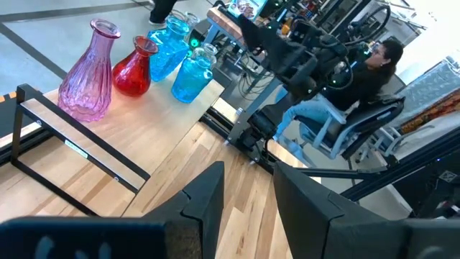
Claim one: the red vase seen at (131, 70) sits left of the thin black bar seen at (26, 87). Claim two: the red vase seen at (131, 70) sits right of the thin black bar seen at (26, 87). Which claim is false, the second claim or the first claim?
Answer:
the first claim
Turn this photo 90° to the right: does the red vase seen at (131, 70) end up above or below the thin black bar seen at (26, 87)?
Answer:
below
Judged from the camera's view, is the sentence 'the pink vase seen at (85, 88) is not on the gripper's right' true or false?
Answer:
true
